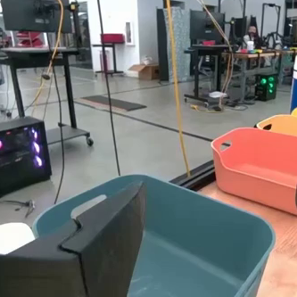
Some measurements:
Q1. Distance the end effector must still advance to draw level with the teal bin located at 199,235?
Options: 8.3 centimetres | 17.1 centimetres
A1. 17.1 centimetres

